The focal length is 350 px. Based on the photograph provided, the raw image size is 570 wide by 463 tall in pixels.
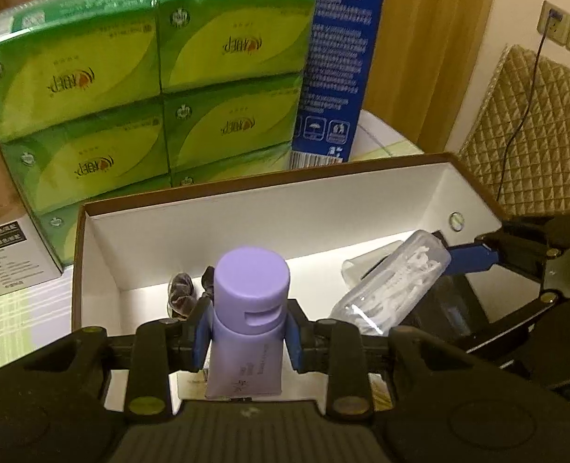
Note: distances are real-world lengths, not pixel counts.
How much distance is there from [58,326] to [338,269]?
28.6 cm

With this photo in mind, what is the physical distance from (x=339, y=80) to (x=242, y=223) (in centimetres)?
18.0

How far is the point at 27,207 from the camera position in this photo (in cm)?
23.7

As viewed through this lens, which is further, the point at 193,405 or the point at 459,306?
the point at 459,306

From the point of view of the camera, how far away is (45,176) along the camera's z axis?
8.98 inches

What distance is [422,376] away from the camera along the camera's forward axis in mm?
69

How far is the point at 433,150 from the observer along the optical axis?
0.935 meters

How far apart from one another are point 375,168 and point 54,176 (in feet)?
0.896

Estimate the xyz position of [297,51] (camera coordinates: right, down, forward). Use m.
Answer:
(0.014, -0.156, 0.274)

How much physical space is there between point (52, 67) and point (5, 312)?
25.2cm

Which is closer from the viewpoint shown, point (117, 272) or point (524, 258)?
point (524, 258)

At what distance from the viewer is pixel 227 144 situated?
0.316m

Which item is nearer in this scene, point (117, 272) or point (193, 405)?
point (193, 405)

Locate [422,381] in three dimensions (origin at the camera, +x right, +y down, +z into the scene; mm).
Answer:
(31, 33, 68)

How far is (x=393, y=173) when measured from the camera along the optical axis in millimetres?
309

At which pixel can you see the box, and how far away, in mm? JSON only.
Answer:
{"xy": [303, 223], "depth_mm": 316}

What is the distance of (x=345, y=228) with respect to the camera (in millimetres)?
344

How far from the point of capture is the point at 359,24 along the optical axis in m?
0.284
